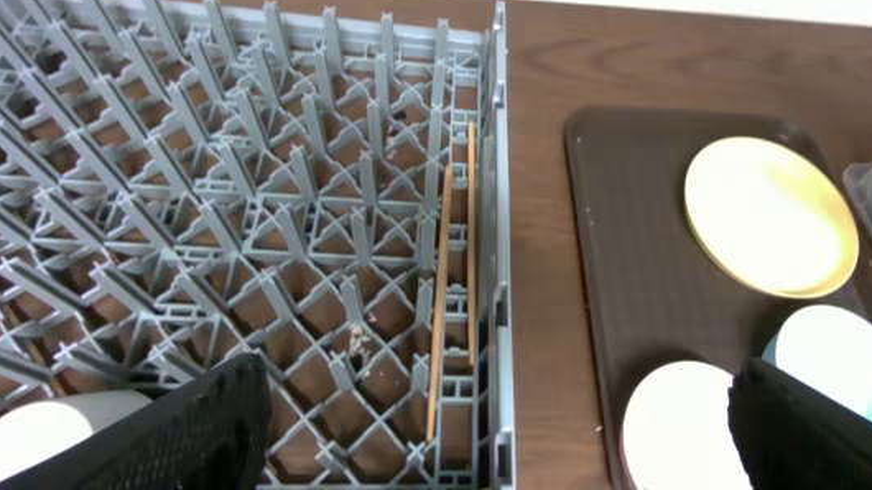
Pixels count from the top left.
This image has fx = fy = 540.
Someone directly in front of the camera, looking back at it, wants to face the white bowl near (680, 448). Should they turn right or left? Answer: left
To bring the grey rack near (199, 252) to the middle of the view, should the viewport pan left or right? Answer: left
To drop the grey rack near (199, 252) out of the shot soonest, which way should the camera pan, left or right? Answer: right
